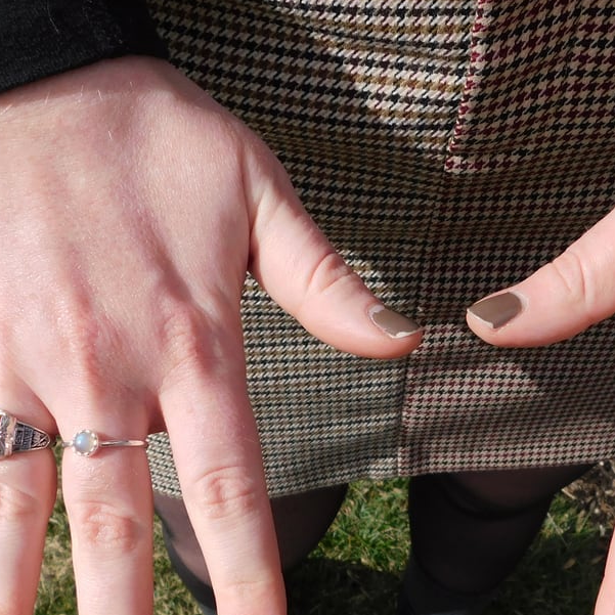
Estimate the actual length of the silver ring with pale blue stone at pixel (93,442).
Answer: 0.9 inches
